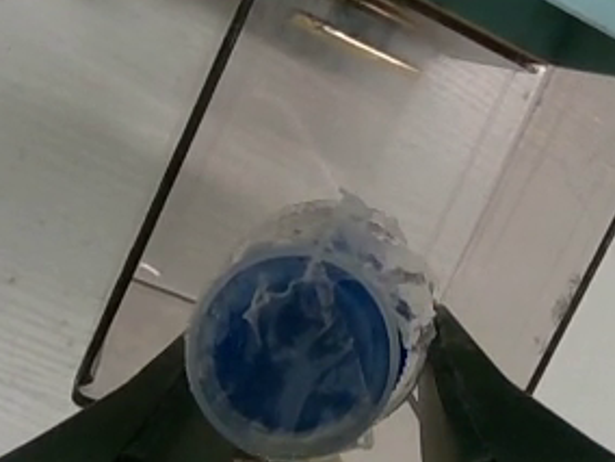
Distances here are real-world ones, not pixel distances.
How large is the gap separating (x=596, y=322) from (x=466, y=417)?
9.54 inches

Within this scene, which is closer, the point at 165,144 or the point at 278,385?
the point at 278,385

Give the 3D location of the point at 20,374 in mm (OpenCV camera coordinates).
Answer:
(-93, 47, 286)

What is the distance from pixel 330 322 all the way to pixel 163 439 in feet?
0.10

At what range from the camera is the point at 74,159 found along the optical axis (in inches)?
10.70

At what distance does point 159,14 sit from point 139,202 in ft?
0.20

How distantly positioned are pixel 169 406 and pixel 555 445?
0.143ft

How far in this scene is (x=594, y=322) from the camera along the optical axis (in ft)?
1.04

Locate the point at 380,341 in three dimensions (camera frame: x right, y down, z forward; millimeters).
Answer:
(10, 15, 113)

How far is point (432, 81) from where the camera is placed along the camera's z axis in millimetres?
285

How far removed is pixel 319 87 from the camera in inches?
11.00

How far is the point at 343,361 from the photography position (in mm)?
111

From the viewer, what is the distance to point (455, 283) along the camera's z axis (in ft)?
1.00

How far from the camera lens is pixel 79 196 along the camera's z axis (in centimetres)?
27.5

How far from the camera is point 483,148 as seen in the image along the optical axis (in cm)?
29.4

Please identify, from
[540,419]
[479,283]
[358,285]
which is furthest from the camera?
[479,283]

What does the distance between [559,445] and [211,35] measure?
0.690 ft

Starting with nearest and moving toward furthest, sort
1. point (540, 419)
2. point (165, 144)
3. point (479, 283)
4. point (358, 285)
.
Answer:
1. point (540, 419)
2. point (358, 285)
3. point (165, 144)
4. point (479, 283)

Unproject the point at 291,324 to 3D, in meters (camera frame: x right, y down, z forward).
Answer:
(-0.002, 0.012, 0.113)

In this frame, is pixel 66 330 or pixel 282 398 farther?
pixel 66 330

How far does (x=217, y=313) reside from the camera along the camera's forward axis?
113 mm

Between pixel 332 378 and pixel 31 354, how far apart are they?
0.20 m

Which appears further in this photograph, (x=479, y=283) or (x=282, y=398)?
(x=479, y=283)
